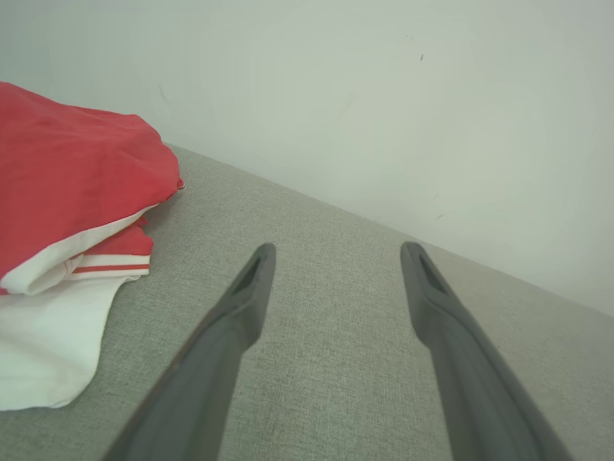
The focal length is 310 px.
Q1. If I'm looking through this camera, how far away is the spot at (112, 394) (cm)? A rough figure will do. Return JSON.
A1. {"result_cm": 18}

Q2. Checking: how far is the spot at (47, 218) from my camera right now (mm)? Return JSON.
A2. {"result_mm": 199}

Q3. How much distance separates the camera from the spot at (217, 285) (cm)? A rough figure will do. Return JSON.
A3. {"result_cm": 27}

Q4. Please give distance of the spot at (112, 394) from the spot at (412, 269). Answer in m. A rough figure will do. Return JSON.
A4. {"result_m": 0.19}

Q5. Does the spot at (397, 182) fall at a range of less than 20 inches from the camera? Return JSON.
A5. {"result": false}

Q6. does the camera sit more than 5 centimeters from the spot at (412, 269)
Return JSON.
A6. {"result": true}

